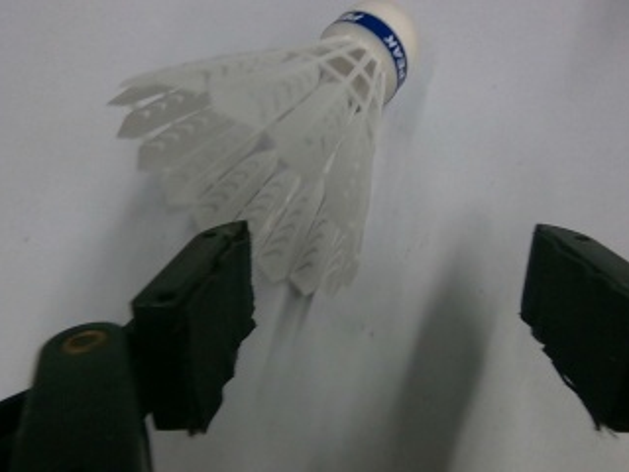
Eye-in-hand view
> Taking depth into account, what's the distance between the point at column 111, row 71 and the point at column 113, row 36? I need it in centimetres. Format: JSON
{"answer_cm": 1.3}
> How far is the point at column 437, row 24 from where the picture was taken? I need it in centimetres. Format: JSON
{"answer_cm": 13.6}
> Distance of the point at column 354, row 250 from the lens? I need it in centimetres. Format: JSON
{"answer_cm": 12.3}
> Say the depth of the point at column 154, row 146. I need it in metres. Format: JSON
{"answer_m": 0.134}
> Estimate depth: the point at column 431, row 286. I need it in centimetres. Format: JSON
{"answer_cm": 11.9}
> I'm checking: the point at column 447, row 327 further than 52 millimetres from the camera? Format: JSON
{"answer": true}
